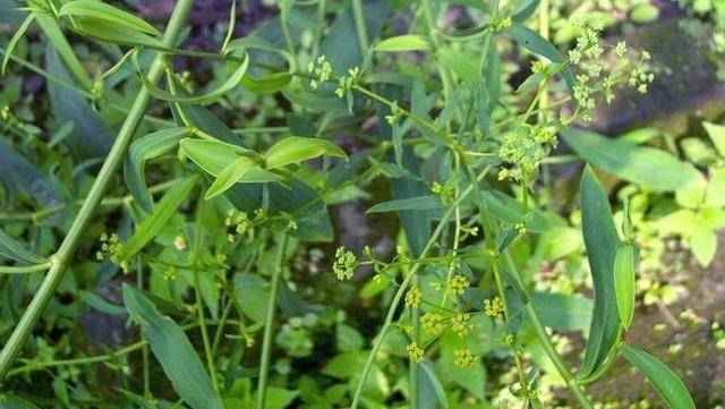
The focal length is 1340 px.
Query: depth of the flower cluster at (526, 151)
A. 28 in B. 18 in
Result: B.
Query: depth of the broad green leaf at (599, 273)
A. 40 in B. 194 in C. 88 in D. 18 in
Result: D.
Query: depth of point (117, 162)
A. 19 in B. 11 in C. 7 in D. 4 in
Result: A.
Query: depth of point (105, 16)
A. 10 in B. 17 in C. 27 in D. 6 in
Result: B.
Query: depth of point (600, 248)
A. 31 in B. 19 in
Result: B.
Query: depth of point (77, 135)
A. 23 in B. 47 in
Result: A.
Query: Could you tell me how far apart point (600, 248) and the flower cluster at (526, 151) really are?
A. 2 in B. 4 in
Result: A.
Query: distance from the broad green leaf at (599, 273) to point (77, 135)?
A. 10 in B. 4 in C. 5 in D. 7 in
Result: A.
